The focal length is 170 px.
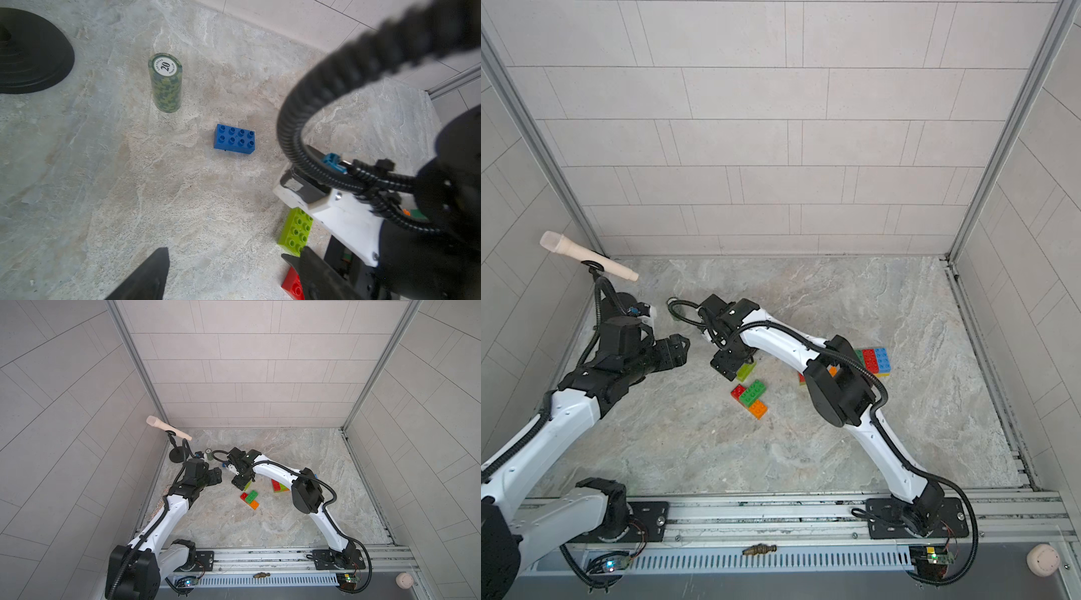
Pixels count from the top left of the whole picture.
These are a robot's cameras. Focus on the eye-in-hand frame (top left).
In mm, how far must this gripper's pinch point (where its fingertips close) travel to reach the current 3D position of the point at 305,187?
73

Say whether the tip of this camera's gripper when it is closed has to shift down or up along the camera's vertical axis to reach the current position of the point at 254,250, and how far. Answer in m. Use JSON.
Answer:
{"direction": "down", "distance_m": 0.071}

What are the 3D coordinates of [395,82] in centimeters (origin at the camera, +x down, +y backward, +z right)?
(-21.7, -52.1, 50.1)

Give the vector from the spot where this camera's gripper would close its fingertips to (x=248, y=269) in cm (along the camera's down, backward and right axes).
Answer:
(8.8, -12.7, 1.9)

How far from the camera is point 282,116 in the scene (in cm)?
6.1

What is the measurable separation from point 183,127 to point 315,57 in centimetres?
38.6

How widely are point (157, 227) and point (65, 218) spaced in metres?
0.094

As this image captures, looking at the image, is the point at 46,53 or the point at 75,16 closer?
the point at 46,53

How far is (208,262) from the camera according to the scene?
0.210 m

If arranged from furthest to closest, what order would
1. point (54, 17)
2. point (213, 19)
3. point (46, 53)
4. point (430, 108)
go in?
point (430, 108), point (213, 19), point (54, 17), point (46, 53)

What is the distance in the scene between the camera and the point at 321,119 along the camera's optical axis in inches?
14.27

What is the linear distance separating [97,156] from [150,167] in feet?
0.202

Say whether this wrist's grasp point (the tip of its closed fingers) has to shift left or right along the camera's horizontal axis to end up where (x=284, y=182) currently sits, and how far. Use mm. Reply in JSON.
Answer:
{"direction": "right", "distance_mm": 43}

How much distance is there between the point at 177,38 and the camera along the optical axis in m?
0.305

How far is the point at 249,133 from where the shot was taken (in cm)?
26.8

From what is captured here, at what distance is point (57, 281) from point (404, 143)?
687 millimetres

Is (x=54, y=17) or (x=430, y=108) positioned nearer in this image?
(x=54, y=17)

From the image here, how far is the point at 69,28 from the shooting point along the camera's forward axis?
0.248 meters

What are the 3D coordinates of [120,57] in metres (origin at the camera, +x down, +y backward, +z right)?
(-0.145, -0.259, -0.175)

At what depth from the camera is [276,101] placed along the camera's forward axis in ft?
1.100

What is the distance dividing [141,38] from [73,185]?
238 millimetres

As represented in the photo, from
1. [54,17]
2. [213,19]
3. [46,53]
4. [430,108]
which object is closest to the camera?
[46,53]

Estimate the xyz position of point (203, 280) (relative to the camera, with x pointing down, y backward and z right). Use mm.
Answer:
(140, -202, -36)

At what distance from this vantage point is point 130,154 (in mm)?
221

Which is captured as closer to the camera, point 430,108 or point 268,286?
point 268,286

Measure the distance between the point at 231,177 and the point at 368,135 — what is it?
363 mm

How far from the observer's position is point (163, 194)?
219 mm
